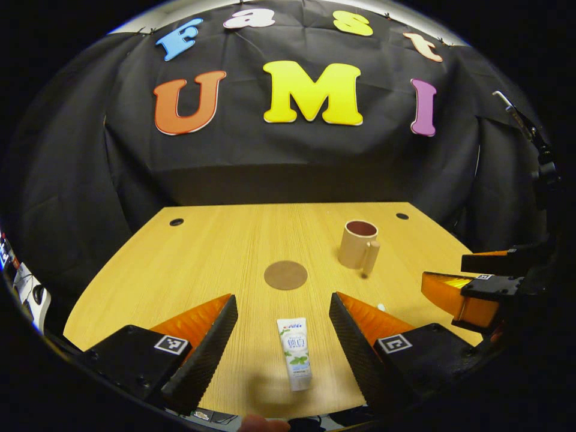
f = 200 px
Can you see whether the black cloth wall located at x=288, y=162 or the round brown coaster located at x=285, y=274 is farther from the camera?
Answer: black cloth wall
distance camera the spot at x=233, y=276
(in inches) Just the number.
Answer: 14
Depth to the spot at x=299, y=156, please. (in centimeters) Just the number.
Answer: 64
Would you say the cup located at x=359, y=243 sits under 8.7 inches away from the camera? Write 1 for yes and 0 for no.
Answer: 0
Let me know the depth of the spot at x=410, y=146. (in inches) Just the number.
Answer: 24
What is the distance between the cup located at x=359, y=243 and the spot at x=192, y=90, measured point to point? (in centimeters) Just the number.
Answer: 75
